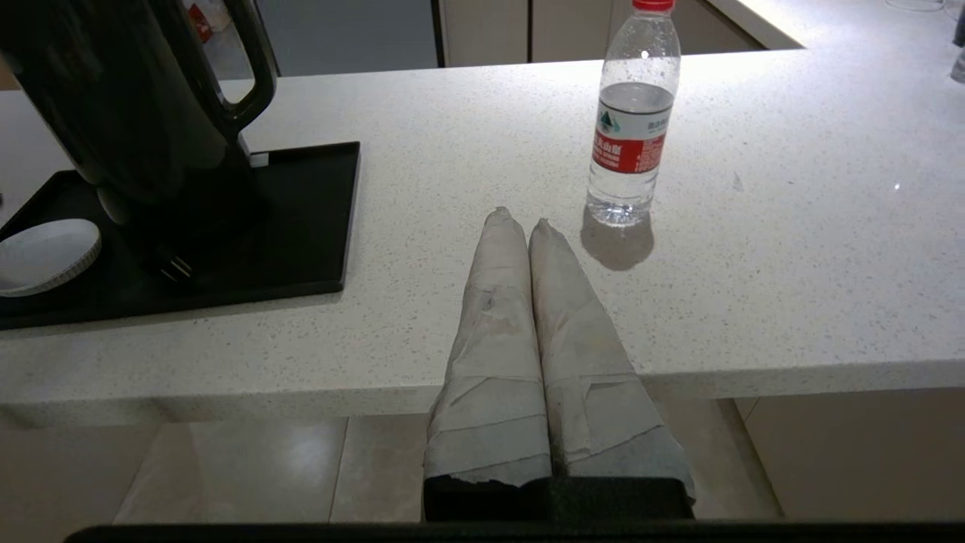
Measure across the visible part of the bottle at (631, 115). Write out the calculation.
Actual size ≈ 5.9 cm
Opposite edges: (596, 112), (669, 120)
Size in the image = √((669 − 596)² + (120 − 112)²) = 73 px
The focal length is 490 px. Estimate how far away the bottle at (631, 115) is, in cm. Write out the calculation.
Depth = focal length × actual size / size in the image = 490 × 5.9 / 73 = 39.6 cm
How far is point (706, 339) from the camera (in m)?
0.365
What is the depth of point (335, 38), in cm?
168.3
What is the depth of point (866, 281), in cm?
39.8
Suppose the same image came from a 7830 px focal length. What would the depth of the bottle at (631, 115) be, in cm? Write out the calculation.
Depth = focal length × actual size / size in the image = 7830 × 5.9 / 73 = 632.8 cm
